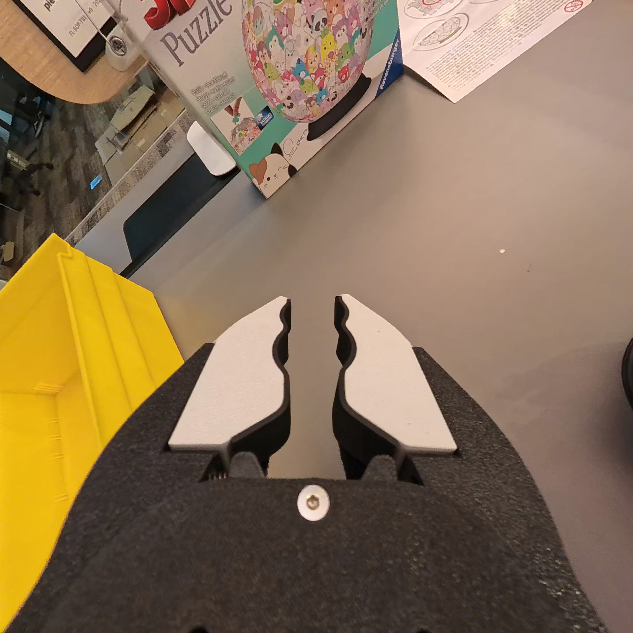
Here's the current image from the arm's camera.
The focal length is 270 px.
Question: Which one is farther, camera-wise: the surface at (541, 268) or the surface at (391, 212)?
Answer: the surface at (391, 212)

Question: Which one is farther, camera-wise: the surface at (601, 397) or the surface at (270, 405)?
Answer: the surface at (601, 397)

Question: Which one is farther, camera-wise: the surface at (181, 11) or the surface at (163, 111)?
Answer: the surface at (163, 111)

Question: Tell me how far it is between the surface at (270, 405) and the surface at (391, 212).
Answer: ~207 mm

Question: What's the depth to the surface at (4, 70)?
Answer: ~3378 mm

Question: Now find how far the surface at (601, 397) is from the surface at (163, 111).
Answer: ~3193 mm

